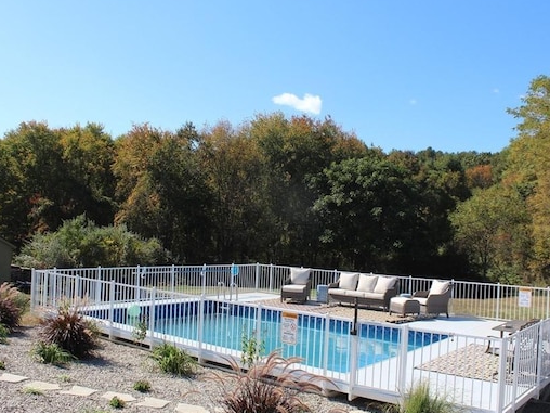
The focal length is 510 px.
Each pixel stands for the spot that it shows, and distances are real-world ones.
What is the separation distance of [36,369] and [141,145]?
55.5 ft

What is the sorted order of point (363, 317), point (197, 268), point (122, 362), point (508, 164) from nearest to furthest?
point (122, 362) < point (363, 317) < point (197, 268) < point (508, 164)

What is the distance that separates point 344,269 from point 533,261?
8725mm

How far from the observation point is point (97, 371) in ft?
22.3

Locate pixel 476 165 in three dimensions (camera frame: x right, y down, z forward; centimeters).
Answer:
(1616, -329, 4044)

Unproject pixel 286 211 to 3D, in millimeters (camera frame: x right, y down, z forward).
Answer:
(519, 244, 23041)

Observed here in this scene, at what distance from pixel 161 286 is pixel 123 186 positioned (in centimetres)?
1087

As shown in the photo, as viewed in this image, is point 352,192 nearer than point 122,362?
No

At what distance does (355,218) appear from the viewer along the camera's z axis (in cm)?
2257

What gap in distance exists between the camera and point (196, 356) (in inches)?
301

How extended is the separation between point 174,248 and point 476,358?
17.3 m

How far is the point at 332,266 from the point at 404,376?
19.5 metres

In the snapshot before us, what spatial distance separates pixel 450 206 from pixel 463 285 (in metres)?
14.9

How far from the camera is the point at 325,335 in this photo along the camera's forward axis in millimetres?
6111

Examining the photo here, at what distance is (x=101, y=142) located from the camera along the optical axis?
26451mm

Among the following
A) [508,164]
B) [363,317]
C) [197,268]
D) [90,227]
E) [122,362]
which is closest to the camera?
[122,362]

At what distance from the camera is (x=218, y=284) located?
14.3m

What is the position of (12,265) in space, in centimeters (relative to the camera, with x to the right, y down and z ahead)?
(-989, 221, 1959)

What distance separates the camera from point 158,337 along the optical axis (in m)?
8.10

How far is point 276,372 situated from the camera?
6.47 meters

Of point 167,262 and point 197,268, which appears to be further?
point 167,262

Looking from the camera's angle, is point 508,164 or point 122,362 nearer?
point 122,362

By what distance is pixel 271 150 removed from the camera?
2309 centimetres
